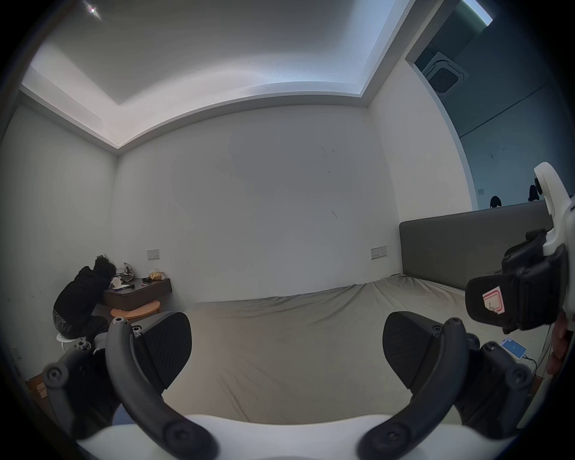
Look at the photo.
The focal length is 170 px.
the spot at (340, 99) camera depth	139.6 centimeters
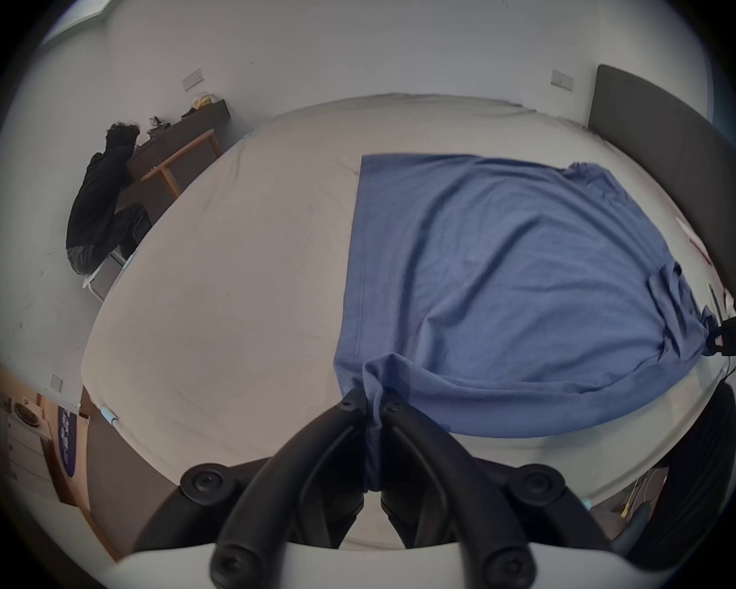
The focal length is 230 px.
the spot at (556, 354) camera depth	15.6 centimeters
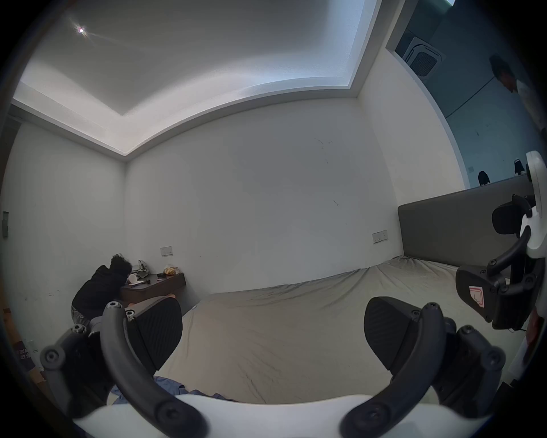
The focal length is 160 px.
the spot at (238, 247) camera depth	143.6 centimeters
